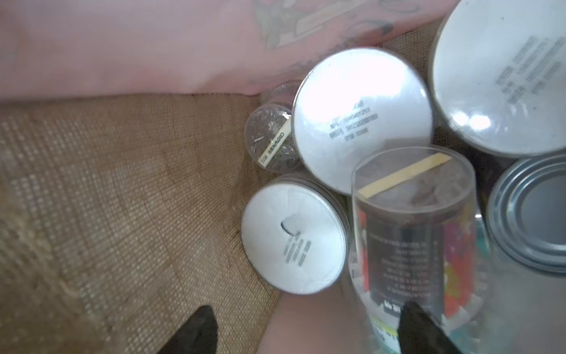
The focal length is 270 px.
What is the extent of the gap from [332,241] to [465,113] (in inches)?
4.19

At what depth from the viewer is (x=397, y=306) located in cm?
12.7

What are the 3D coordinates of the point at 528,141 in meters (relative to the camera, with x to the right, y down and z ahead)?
(0.119, -0.016, 0.118)

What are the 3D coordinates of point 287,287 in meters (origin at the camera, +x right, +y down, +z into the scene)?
(0.005, 0.079, 0.211)

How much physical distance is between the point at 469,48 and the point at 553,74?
3.7 cm

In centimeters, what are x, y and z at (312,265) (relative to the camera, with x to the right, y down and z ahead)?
(2.3, 5.9, 19.5)

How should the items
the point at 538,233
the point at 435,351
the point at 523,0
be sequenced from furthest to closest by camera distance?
the point at 538,233
the point at 523,0
the point at 435,351

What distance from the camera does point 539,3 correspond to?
10.3 cm

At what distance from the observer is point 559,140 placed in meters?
0.114

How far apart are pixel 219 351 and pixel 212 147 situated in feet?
0.444

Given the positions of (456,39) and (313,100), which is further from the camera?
(313,100)

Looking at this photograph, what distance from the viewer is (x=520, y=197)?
0.454ft

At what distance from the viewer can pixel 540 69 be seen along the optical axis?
0.360ft

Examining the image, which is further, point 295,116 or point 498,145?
point 295,116

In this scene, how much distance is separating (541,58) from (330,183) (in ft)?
0.386

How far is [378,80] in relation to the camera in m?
0.141

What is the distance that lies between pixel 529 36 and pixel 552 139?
0.152ft

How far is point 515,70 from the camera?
11.3 centimetres

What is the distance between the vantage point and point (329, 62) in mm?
146

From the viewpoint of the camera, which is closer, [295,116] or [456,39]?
[456,39]

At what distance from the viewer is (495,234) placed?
14.7 centimetres

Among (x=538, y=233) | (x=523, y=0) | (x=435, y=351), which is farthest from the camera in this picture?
(x=538, y=233)

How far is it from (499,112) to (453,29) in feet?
0.144
